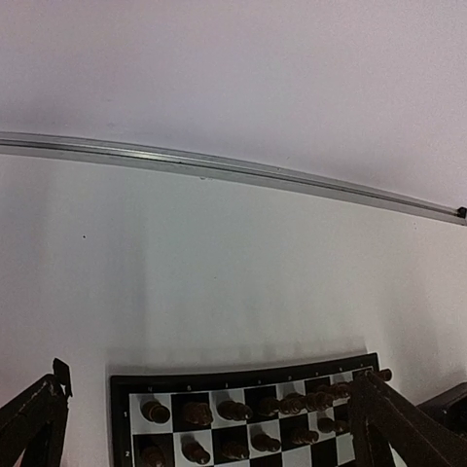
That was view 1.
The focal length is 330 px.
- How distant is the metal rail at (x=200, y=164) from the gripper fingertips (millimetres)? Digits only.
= 319
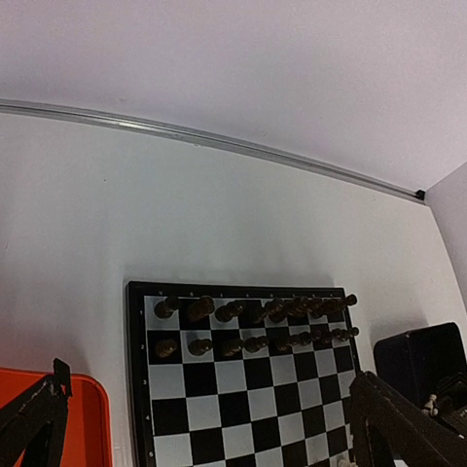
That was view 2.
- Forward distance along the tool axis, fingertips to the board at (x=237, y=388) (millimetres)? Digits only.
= 136
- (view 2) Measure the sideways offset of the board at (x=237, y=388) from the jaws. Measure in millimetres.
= 28 right
